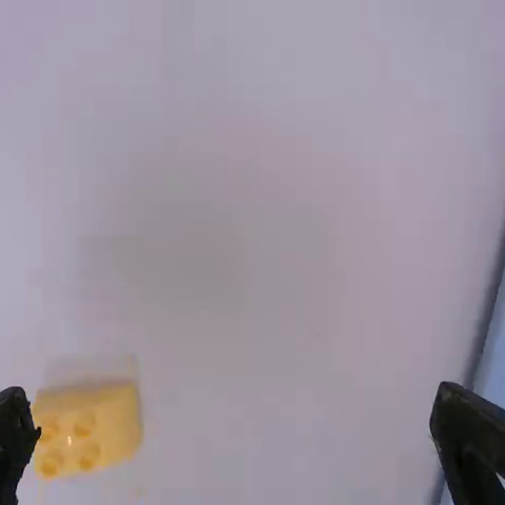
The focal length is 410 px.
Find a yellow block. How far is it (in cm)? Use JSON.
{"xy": [92, 426], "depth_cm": 18.6}
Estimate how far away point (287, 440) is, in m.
0.230
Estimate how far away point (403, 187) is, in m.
0.218
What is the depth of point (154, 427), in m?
0.212
